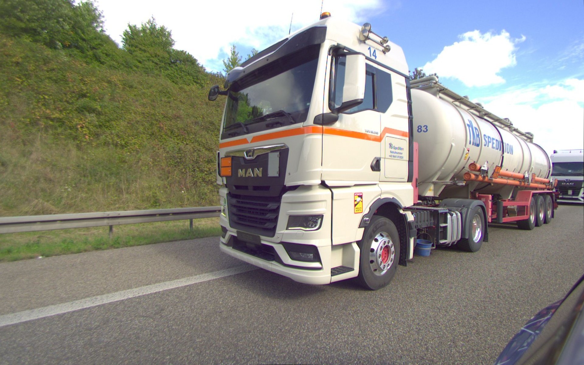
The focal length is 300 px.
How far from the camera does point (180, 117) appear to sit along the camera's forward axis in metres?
16.7

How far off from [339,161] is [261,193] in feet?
3.84

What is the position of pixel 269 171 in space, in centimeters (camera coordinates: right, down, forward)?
(-26, -11, 409)

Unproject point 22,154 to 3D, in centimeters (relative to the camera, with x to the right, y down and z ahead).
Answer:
(-958, -85, 1092)

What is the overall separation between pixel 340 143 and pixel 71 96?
15252mm

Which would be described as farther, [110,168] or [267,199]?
[110,168]

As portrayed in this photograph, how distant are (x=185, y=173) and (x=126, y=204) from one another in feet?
9.28

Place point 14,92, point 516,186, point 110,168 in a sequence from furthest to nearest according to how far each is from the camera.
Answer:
point 14,92
point 110,168
point 516,186

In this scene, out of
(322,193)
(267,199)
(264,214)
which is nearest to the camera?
(322,193)

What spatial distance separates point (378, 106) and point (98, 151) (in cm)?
1280

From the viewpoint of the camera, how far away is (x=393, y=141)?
4.32 meters

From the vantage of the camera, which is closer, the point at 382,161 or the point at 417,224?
the point at 382,161

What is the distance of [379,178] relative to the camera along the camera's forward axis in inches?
163

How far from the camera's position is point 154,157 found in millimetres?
13313

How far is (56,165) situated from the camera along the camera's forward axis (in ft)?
35.7

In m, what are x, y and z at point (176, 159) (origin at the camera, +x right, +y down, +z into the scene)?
(-4.95, -0.82, 13.35)

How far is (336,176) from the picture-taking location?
3.60 meters

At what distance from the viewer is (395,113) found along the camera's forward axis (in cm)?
439

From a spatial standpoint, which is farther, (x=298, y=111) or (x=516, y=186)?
(x=516, y=186)

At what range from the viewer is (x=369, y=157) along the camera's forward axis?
393 centimetres

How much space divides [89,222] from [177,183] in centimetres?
582

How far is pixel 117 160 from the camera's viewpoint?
12.5 meters

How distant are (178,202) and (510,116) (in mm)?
12025
